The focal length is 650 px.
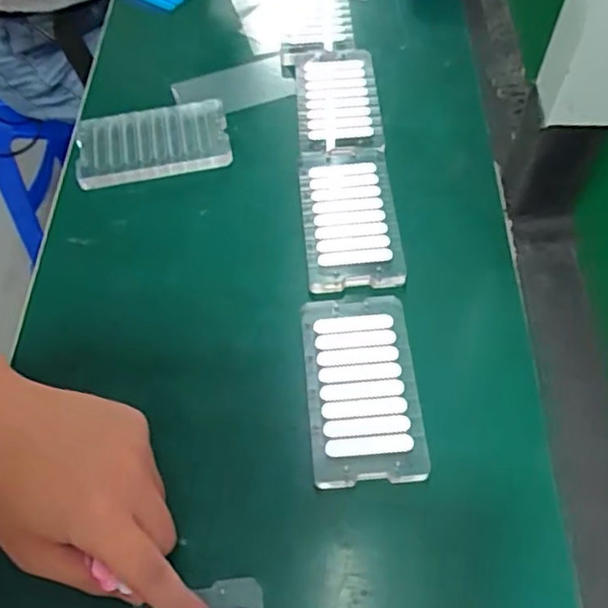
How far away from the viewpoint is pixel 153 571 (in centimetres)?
31.2

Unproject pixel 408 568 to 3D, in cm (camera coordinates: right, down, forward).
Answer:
(5.8, 14.7, 35.9)

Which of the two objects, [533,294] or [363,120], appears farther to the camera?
[363,120]

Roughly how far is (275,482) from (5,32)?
75.5 cm

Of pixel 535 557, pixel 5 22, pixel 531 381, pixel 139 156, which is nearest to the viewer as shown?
pixel 535 557

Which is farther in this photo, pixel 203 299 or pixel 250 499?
pixel 203 299

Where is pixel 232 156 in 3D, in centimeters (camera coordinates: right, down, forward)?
(-5.8, -11.9, 52.3)

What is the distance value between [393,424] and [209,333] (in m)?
0.137

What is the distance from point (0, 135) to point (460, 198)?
2.709 feet

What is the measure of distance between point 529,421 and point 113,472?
24.5cm

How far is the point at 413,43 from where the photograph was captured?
1.935 feet

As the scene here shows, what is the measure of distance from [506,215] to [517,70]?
0.158 meters

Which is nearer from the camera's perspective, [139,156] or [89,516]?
[89,516]

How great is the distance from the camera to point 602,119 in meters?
0.396

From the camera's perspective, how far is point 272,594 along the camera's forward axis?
35.4cm

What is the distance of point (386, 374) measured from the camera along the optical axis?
1.335 feet

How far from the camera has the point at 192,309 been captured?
0.451 metres

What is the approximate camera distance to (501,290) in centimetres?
45.2

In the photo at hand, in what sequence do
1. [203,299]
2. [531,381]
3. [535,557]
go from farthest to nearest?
[203,299], [531,381], [535,557]

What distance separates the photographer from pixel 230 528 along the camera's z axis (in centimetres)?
37.4

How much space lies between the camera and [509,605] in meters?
0.345

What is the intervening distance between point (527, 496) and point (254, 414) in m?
0.169

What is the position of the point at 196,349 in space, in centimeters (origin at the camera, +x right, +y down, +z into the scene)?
(-7.1, 3.0, 42.8)
